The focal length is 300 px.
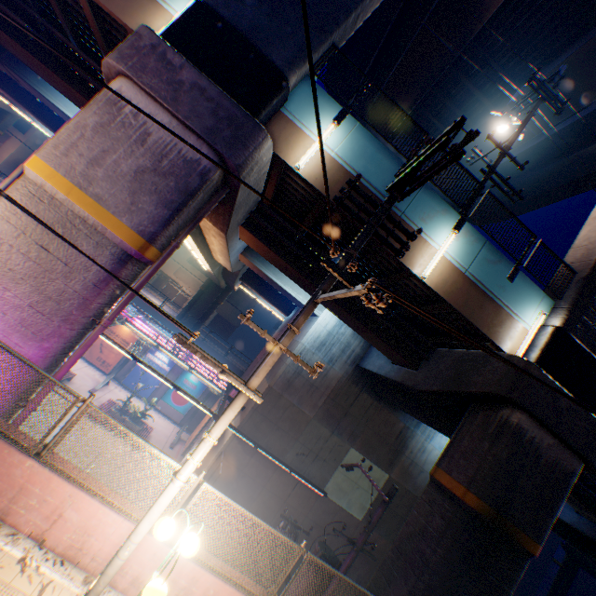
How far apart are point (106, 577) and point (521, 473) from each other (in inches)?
406

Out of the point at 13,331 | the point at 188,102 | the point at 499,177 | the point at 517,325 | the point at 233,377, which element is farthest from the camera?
the point at 499,177

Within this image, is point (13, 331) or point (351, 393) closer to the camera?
point (13, 331)

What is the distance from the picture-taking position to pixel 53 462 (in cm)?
508

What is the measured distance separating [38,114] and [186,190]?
1168 inches

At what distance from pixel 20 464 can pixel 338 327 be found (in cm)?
1472

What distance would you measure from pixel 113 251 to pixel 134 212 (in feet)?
3.45

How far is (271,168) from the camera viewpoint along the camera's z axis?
9.89 metres

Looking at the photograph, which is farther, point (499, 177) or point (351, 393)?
point (351, 393)

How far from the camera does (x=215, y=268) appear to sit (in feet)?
73.5

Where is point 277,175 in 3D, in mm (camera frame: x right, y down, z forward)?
(-640, -3914, 9523)

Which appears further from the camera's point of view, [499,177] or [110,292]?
[499,177]

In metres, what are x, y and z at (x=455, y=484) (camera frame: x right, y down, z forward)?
(4.57, 5.41, 8.63)

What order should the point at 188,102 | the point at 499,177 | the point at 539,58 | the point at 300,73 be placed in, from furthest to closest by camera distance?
1. the point at 539,58
2. the point at 499,177
3. the point at 300,73
4. the point at 188,102

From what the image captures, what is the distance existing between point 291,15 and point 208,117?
394 centimetres

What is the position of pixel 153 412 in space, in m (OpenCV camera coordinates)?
(-12.59, 9.92, 25.91)

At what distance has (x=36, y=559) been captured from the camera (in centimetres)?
480

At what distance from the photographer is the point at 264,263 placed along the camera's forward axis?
1728 cm

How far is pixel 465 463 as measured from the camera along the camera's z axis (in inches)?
348

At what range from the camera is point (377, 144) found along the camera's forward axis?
30.2 ft

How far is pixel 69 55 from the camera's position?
10898 mm

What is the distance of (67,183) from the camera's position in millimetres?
6844

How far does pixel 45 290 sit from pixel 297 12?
31.8 ft
